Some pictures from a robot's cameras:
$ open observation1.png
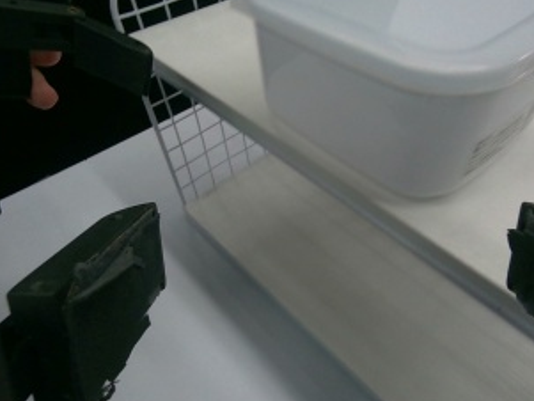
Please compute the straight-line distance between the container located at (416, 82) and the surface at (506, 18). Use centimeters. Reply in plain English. Estimated: 6.8 centimeters.
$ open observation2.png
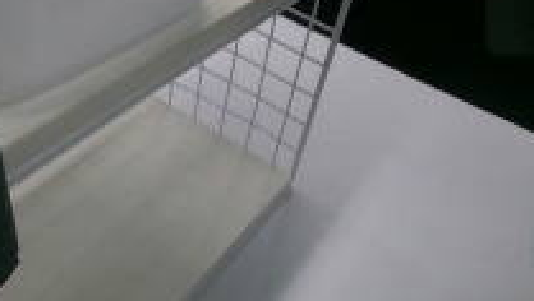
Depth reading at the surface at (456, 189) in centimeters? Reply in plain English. Looks like 47.0 centimeters.
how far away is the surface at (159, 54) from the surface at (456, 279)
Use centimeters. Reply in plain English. 30.2 centimeters
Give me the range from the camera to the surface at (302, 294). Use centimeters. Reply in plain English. It's roughly 36.4 centimeters from the lens.
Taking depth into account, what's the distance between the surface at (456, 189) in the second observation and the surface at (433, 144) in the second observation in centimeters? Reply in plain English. Around 5.7 centimeters.
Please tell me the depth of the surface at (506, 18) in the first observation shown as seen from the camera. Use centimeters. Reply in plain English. The camera is 14.3 centimeters from the surface at (506, 18) in the first observation shown.
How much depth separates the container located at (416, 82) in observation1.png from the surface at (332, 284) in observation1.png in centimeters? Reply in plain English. 23.1 centimeters more distance.
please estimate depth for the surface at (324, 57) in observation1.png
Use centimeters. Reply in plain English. I'd say 14.4 centimeters.
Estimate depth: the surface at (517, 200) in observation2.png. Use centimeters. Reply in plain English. Roughly 47.5 centimeters from the viewpoint.
